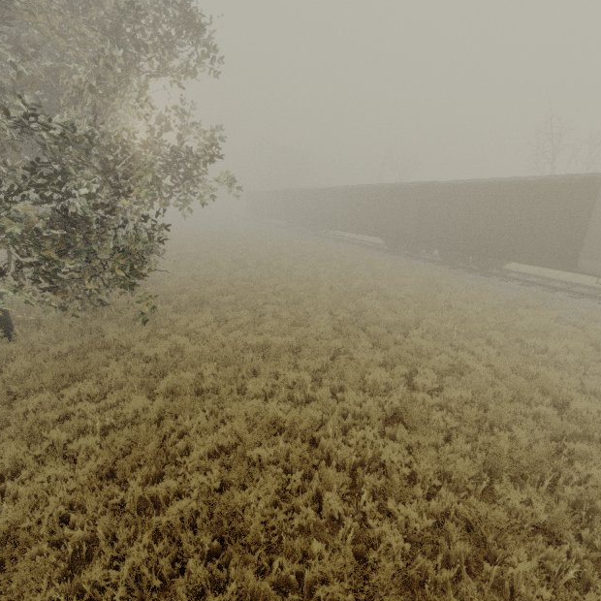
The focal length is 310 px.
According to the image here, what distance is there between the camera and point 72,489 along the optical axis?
16.1 ft

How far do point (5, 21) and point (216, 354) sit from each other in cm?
891

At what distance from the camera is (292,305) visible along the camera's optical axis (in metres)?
12.8

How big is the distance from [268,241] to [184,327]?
20.5 metres

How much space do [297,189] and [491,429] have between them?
105ft

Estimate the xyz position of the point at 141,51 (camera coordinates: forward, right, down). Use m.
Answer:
(9.10, -4.67, -7.28)

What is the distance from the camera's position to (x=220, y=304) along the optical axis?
12166mm

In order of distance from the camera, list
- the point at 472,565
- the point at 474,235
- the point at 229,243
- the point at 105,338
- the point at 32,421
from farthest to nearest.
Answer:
the point at 229,243
the point at 474,235
the point at 105,338
the point at 32,421
the point at 472,565

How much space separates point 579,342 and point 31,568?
12924mm

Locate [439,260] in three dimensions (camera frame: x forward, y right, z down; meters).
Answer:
(20.74, 9.31, -2.71)

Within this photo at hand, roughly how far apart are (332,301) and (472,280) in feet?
28.3

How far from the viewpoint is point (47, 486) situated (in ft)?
16.7

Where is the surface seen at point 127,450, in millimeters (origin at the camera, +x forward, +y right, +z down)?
(5911, -3290, 2840)

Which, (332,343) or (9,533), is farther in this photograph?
(332,343)

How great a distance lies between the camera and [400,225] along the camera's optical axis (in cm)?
2118

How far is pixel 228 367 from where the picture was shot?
328 inches

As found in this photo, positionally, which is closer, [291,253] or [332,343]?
[332,343]

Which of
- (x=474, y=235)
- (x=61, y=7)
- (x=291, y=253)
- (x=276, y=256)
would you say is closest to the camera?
(x=61, y=7)

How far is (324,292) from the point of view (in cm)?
1492

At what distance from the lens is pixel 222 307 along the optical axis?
484 inches

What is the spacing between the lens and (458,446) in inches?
231

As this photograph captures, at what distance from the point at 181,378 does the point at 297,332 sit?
3.94 metres
